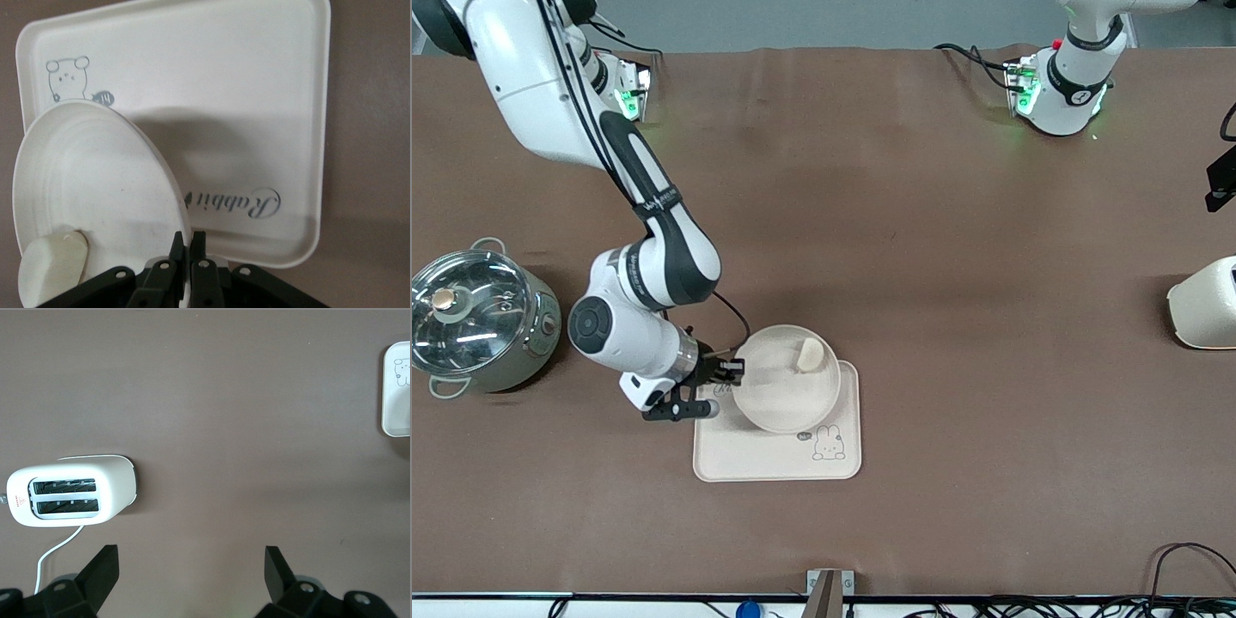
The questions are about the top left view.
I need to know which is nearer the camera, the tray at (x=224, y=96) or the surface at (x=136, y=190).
surface at (x=136, y=190)

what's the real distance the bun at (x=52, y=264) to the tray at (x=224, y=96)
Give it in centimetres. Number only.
18.2

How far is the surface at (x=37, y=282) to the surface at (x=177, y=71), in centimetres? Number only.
19.4

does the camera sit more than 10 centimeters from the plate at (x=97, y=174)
Yes

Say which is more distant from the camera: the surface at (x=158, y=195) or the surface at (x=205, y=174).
surface at (x=205, y=174)

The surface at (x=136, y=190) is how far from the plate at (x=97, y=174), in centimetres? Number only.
3.9

